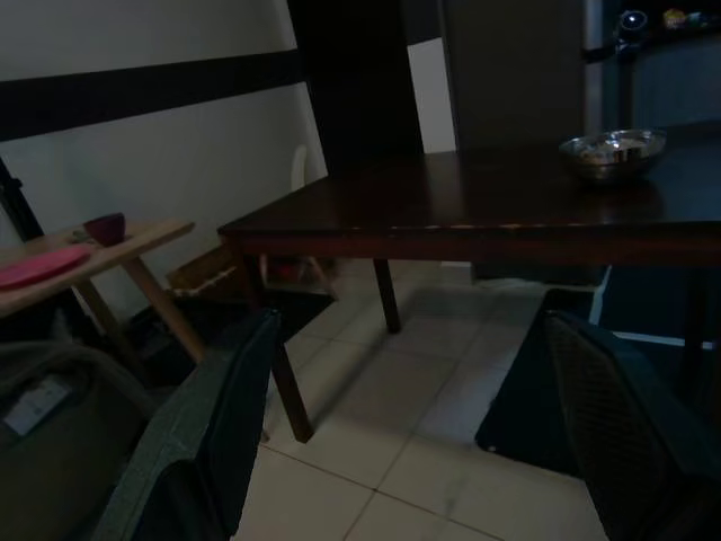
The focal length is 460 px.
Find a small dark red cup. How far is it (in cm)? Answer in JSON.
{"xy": [105, 229], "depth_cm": 100.5}
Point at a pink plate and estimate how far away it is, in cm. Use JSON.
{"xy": [39, 267], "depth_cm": 96.4}
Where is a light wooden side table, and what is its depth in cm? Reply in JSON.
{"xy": [148, 239], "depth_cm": 101.0}
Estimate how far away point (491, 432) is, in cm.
111.1
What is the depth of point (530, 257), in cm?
66.4
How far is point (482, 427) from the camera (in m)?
1.132
